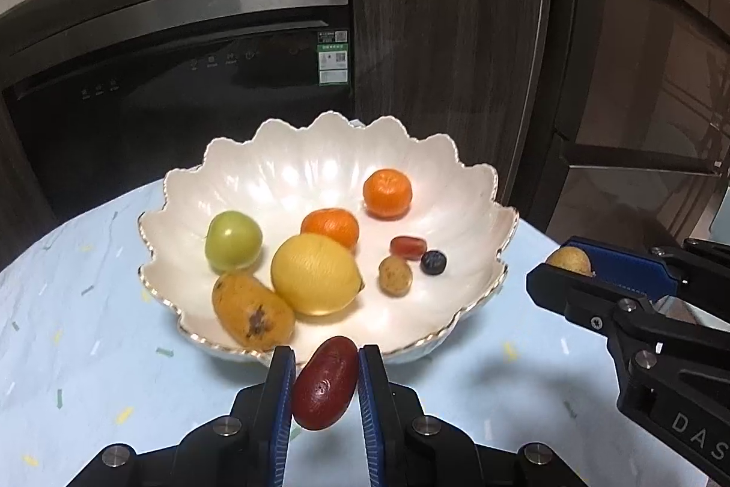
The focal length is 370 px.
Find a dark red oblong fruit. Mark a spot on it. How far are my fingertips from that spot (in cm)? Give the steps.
Where the fingertips would meet: pixel (324, 358), depth: about 13.1 cm
Dark red oblong fruit: pixel (324, 386), depth: about 10.8 cm
Forward = object depth - fingertip depth = 10.8 - 13.1 = -2.3 cm
Right of the fingertips: about 0.0 cm
Down from the fingertips: about 0.3 cm
Straight-line distance = sqrt(forward^2 + right^2 + down^2) = sqrt((-2.3)^2 + 0.0^2 + 0.3^2) = 2.3 cm
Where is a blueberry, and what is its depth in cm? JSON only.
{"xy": [435, 262], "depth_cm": 28.0}
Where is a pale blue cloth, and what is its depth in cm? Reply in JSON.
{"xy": [77, 362], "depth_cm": 24.0}
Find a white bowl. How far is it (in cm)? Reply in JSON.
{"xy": [288, 172], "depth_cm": 36.3}
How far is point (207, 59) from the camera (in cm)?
45.4
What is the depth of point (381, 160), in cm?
35.8
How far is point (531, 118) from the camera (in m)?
0.570
